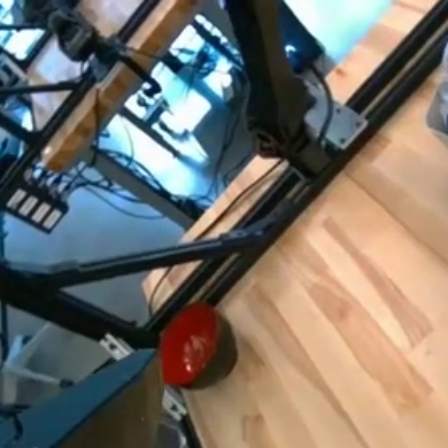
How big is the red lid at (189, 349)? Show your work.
True span ≈ 10.1 cm
Endpoints: (189, 305), (189, 382)
Span in pixels = 382 - 305 = 77 px
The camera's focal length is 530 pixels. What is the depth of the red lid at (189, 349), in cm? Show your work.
Depth = focal length × true span / span in pixels = 530 × 10.1 / 77 = 69.5 cm
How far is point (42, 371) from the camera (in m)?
2.73
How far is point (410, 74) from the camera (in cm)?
69.8
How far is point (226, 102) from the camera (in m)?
2.52
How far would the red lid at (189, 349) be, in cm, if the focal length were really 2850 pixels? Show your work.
Depth = focal length × true span / span in pixels = 2850 × 10.1 / 77 = 373.8 cm
